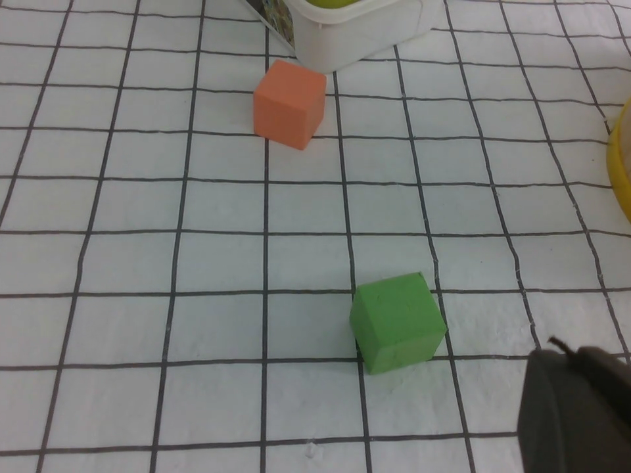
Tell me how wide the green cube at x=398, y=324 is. Roughly 4.5cm
